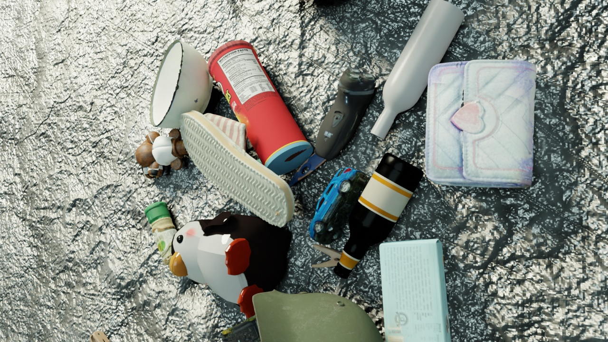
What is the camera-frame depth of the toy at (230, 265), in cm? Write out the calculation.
Edges: (184, 225), (281, 281)
True size across the line of sight ≈ 17.5 cm
Apparent size = √((281 − 184)² + (281 − 225)²) = 112 px
Focal length ≈ 440 px
Depth = focal length × true size / apparent size = 440 × 17.5 / 112 = 68.8 cm
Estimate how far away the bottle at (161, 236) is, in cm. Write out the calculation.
Edges: (148, 206), (168, 264)
True size across the line of sight ≈ 11.0 cm
Apparent size = √((168 − 148)² + (264 − 206)²) = 61 px
Depth = focal length × true size / apparent size = 440 × 11.0 / 61 = 79.3 cm
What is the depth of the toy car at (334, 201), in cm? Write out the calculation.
Edges: (354, 168), (318, 243)
True size across the line of sight ≈ 11.9 cm
Apparent size = √((354 − 318)² + (243 − 168)²) = 83 px
Depth = focal length × true size / apparent size = 440 × 11.9 / 83 = 63.1 cm
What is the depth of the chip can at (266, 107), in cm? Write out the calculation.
Edges: (222, 44), (296, 168)
True size across the line of sight ≈ 22.9 cm
Apparent size = √((296 − 222)² + (168 − 44)²) = 144 px
Depth = focal length × true size / apparent size = 440 × 22.9 / 144 = 70.0 cm
